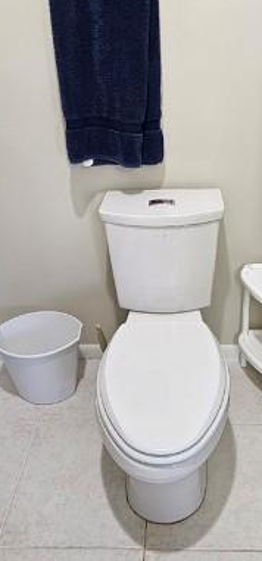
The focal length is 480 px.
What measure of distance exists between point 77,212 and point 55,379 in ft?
1.87

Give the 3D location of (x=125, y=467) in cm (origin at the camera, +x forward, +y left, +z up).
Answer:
(114, 1, -41)

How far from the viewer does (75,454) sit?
1612mm

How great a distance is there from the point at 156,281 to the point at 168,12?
2.54 ft

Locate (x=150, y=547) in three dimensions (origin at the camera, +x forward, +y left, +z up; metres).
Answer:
(1.34, -0.06, -0.68)

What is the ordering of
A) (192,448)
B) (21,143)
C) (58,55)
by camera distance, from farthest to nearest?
(21,143), (58,55), (192,448)

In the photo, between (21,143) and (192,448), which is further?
(21,143)

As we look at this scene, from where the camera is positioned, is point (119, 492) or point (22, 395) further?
point (22, 395)

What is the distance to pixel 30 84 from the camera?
4.67 ft

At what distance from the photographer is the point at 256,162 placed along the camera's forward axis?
1478 millimetres

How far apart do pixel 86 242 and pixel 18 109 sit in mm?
486

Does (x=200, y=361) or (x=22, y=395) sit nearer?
(x=200, y=361)

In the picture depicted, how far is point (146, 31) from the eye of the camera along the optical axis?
4.02 feet

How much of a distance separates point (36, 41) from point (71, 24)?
158mm

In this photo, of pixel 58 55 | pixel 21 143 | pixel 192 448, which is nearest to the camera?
pixel 192 448

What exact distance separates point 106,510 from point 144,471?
1.32 ft

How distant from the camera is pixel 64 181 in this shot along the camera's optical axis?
62.2 inches

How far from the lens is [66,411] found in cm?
176

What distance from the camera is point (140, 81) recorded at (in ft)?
4.22

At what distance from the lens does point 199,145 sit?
1.46 metres

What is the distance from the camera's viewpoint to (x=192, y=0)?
1.25 m

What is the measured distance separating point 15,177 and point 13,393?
782 mm

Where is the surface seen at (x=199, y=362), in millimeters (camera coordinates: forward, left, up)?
(1283, -181, -208)
